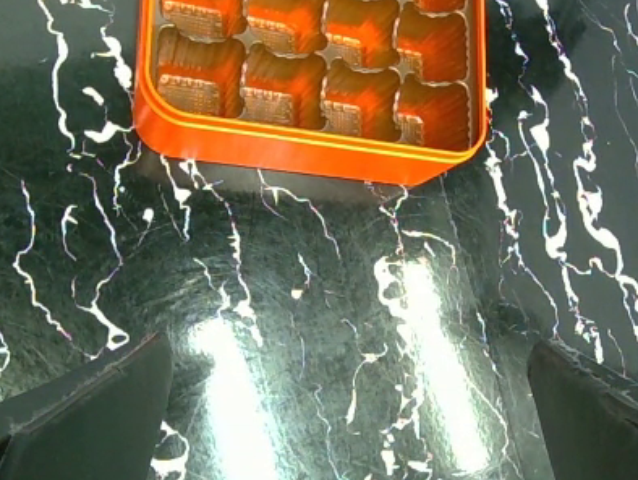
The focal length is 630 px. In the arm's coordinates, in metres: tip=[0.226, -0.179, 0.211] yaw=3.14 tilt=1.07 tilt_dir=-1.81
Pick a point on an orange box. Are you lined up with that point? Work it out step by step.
Orange box: pixel (344, 81)
Spot straight below the gripper: (204, 364)
Offset right in the picture ~ 0.063 m
Offset up in the picture ~ 0.157 m
Picture right, in the arm's axes = (cos(yaw), sin(yaw)) = (cos(3.14), sin(3.14)) = (-1.000, 0.002)
Picture up, in the arm's axes = (-sin(yaw), cos(yaw)) = (-0.002, -1.000)
Move = offset right * picture right + offset up * picture up = 0.063 * (-1.000, 0.002) + 0.157 * (-0.002, -1.000) = (-0.063, -0.157) m
Goal = tip + move = (0.226, -0.179) + (-0.063, -0.157) = (0.163, -0.336) m
Length of the move = sqrt((-0.063)**2 + (-0.157)**2) = 0.169 m
Lined up (within 0.02 m)? 0.169 >= 0.02, so no
